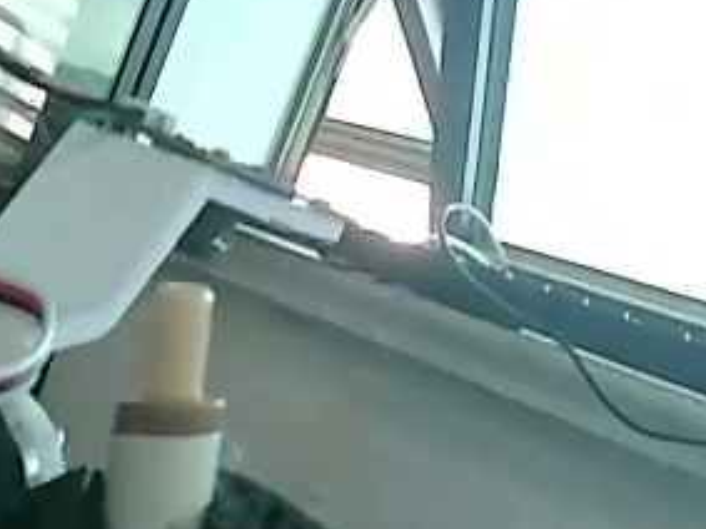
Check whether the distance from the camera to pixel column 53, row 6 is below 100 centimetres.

Yep.

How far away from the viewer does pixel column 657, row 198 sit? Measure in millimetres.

Roughly 924 millimetres.

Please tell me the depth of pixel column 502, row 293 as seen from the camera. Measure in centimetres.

Roughly 53.6 centimetres.

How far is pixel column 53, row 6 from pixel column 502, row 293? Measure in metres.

Roughly 0.424 metres.

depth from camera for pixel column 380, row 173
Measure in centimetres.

Roughly 131.7 centimetres.

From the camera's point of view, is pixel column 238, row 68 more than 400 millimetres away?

Yep.

